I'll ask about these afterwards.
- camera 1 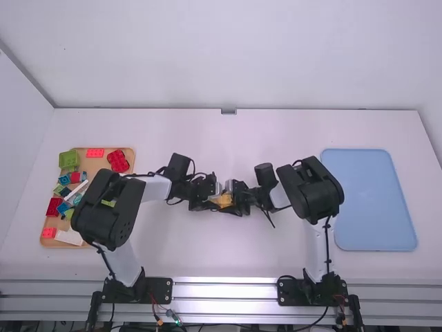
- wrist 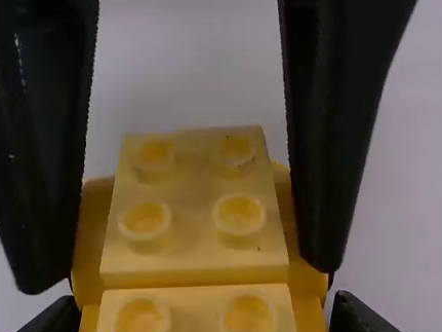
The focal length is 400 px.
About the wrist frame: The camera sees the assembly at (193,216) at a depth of 7 centimetres.
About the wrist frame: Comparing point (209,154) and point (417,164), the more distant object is point (417,164).
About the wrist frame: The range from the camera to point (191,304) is 6 centimetres.
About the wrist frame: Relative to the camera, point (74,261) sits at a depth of 8 centimetres.
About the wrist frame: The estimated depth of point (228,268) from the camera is 6 centimetres.
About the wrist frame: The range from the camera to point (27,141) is 6 centimetres.
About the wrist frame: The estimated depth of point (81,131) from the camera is 9 centimetres.
